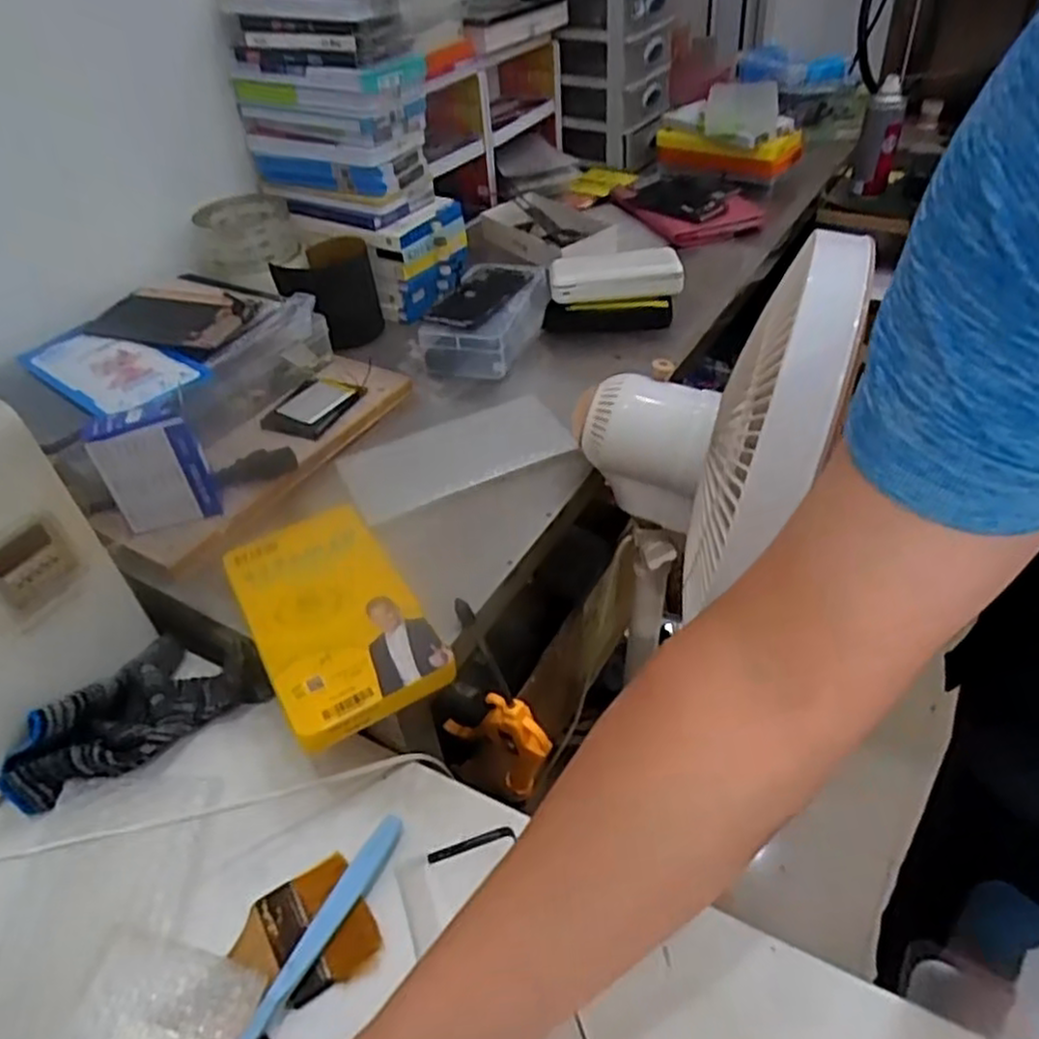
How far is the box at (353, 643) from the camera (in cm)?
51.1
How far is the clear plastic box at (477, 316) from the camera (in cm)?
79.3
